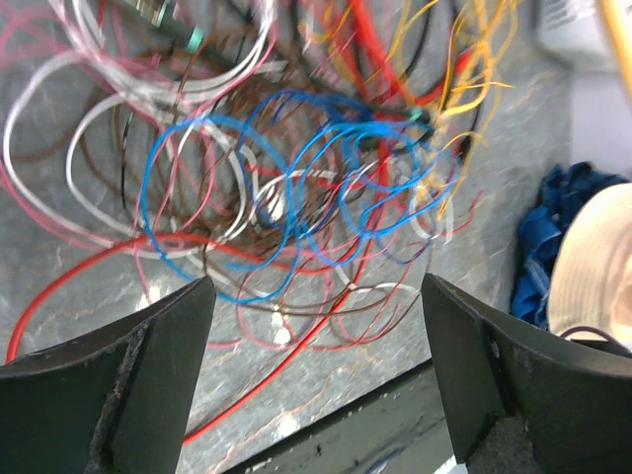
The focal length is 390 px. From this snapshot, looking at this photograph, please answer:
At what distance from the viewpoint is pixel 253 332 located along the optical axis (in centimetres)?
25.0

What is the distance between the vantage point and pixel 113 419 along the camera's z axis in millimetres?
78

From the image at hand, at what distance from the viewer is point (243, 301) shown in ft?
0.786

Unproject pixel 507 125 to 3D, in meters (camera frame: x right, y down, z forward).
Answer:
(0.233, -0.142, 0.483)

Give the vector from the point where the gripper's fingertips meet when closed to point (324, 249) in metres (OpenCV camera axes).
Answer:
(0.004, -0.011, 0.132)

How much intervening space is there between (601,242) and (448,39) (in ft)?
1.066

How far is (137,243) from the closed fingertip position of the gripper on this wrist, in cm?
10.0

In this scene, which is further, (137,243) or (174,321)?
(137,243)

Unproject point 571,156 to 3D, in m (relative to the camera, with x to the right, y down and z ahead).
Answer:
(0.426, -0.140, 0.654)

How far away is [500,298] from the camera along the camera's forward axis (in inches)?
19.36

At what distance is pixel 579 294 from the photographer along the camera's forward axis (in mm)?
494

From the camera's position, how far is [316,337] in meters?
0.287

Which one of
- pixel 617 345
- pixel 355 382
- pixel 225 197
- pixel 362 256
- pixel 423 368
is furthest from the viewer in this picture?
pixel 617 345

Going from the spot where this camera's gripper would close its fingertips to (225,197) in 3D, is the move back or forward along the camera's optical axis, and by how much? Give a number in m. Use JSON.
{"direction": "forward", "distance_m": 0.081}

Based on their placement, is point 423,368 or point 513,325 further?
point 423,368

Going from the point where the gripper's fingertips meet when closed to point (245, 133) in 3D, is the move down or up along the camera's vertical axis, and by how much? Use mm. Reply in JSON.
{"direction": "up", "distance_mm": 81}

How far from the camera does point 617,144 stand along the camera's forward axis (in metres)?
0.636

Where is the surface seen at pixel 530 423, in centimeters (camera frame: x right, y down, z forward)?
(3.9, 3.5, 7.2)

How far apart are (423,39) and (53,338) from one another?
1.139ft

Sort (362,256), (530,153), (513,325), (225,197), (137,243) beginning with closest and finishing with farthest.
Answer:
(513,325) < (137,243) < (225,197) < (362,256) < (530,153)

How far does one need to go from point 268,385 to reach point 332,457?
96 millimetres

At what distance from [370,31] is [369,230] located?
0.140 metres

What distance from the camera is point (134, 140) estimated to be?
197 millimetres

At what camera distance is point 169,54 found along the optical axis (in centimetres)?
19.9

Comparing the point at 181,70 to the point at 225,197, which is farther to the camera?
the point at 225,197

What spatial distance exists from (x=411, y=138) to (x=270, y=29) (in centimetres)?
14.2

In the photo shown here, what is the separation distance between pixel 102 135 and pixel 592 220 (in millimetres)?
560
